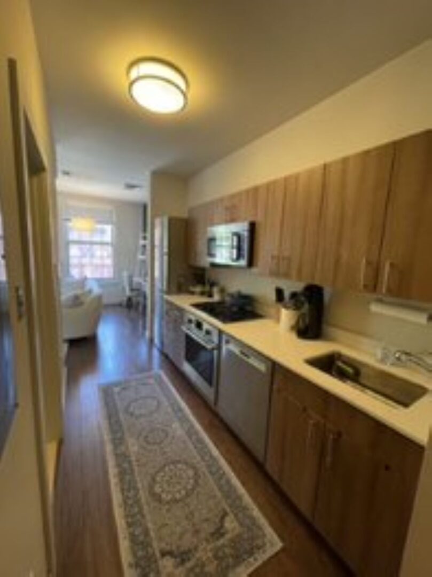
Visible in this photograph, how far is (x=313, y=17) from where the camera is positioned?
136 cm

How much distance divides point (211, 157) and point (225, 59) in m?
1.69

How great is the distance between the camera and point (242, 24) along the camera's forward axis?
143 cm

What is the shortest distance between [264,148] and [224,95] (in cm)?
76

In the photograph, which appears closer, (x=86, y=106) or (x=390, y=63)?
(x=390, y=63)

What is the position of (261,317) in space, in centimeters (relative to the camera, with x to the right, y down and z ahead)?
(45, 29, 270)

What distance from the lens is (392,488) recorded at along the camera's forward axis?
43.6 inches

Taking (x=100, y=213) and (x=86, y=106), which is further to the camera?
(x=100, y=213)

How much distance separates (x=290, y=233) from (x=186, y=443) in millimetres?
1805

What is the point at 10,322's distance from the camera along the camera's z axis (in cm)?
78

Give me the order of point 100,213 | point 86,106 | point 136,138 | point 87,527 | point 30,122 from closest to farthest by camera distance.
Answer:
point 30,122, point 87,527, point 86,106, point 136,138, point 100,213

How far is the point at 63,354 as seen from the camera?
3.48 m

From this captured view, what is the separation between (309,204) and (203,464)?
6.46 feet

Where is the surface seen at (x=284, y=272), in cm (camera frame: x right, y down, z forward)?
(52, -12, 207)

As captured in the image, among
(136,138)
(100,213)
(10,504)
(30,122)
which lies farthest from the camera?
(100,213)

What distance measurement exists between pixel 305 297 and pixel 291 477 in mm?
1158

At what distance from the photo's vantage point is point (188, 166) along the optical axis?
147 inches

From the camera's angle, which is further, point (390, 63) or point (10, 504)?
point (390, 63)

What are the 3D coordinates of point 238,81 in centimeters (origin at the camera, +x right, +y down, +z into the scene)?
(15, -142, 188)

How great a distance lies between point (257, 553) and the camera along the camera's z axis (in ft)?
4.63

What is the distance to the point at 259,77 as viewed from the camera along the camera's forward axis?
1832 millimetres

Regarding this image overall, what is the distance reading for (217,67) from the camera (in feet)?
5.76

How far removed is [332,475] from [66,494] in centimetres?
157
